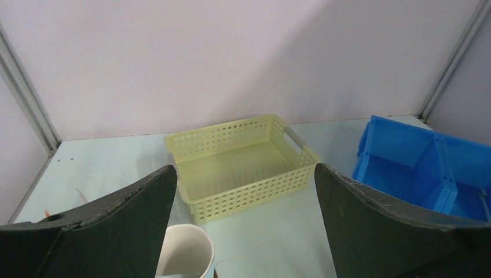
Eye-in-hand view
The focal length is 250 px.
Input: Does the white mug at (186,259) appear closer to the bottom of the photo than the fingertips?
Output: yes
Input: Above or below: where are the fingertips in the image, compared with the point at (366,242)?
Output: above
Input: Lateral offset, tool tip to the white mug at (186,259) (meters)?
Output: 0.082m left
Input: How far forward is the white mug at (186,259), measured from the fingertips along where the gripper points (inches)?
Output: 0.5in
